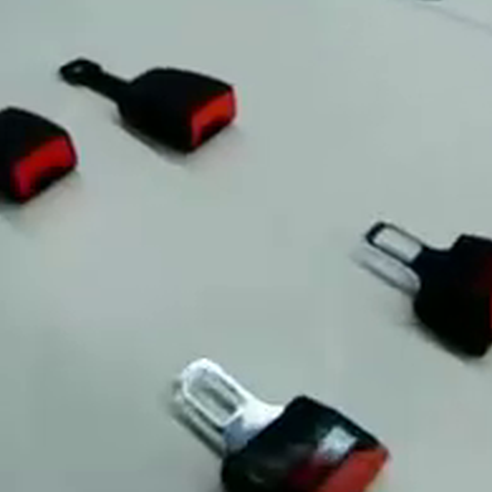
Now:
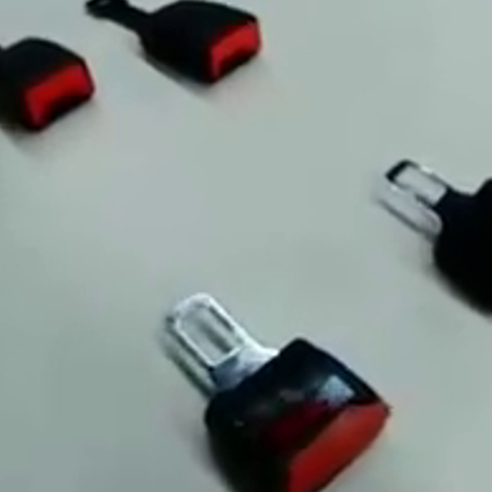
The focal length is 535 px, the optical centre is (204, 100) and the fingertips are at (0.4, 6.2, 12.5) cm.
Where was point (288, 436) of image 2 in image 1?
[299, 483]
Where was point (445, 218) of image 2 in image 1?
[422, 274]
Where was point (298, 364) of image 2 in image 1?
[303, 419]
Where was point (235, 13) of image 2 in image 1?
[211, 82]
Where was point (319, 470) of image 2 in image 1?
out of view
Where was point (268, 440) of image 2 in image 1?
[282, 487]
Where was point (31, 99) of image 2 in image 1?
[18, 172]
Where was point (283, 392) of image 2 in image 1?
[291, 445]
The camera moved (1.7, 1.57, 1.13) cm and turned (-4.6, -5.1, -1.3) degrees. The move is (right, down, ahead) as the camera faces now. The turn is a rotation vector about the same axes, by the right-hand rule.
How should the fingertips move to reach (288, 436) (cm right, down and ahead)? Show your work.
Same point in image 1: (299, 483)
Lens distortion: too large to triangulate
Estimated depth ~ 13.8 cm
Right of the camera ~ 2.5 cm
Down from the camera ~ 10.2 cm
Offset = (right, down, depth) - fingertips = (2.5, 10.2, 13.8) - (0.4, 6.2, 12.5) = (2.1, 4.0, 1.3) cm
Between the fingers? no
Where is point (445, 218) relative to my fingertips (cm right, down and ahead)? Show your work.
Same point in image 1: (422, 274)
Lens distortion: too large to triangulate
Estimated depth ~ 21.2 cm
Right of the camera ~ 10.5 cm
Down from the camera ~ 5.1 cm
Offset = (right, down, depth) - fingertips = (10.5, 5.1, 21.2) - (0.4, 6.2, 12.5) = (10.1, -1.1, 8.7) cm
Between the fingers? no
